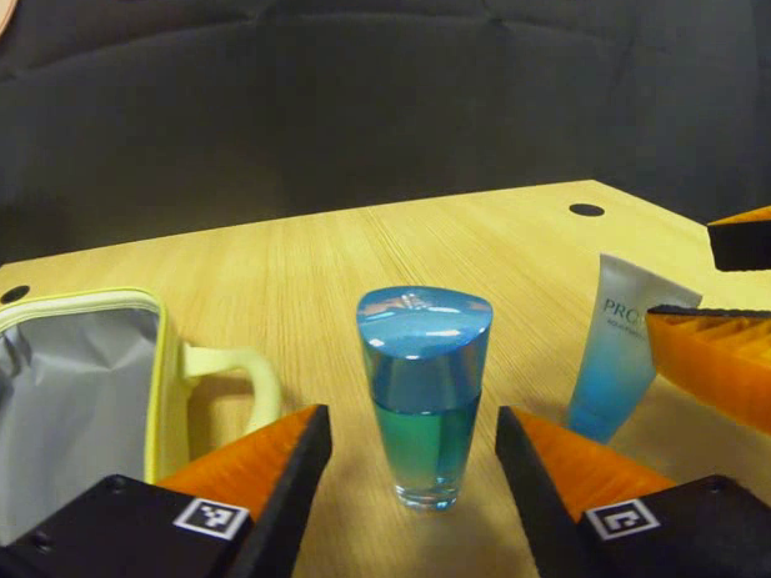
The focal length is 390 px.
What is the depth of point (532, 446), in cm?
10.8
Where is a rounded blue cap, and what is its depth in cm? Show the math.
Location: (425, 395)
Edges: (363, 349), (485, 349)
Size in pixels = 485 − 363 = 122 px
Actual size ≈ 3.3 cm
Distance = focal length × actual size / size in pixels = 390 × 3.3 / 122 = 10.5 cm
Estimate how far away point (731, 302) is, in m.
0.296
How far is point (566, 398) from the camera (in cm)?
22.4
